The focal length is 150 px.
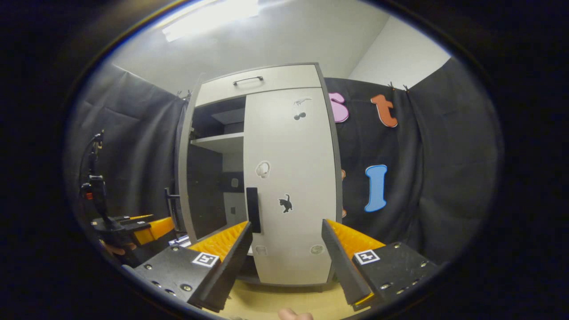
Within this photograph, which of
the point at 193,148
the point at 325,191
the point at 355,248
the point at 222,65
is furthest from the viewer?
the point at 222,65

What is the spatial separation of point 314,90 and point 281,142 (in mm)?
240

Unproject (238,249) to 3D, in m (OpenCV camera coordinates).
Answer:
(-0.040, 0.083, 0.096)

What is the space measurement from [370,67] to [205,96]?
172.6cm

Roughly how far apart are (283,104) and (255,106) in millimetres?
92

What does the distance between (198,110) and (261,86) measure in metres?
0.286

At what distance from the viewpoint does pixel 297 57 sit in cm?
131.8

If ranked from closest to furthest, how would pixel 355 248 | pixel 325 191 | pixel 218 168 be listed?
pixel 355 248 → pixel 325 191 → pixel 218 168

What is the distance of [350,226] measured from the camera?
0.779m

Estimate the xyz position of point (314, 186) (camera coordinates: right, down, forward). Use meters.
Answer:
(0.079, 0.072, 0.381)

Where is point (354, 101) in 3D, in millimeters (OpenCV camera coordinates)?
(444, -448, 764)

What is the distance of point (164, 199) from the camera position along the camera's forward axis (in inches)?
22.88

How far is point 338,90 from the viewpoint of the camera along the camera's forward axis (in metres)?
0.783

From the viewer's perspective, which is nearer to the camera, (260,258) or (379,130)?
(260,258)

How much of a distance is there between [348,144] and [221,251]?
0.833 m

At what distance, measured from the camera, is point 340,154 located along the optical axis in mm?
781

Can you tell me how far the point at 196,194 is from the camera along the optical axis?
46.8cm

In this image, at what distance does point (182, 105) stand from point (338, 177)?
1045mm

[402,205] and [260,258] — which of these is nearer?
[260,258]

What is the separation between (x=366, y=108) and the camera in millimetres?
750

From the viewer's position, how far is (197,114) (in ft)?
1.568

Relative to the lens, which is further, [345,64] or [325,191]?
[345,64]

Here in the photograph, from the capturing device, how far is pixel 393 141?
0.723 meters
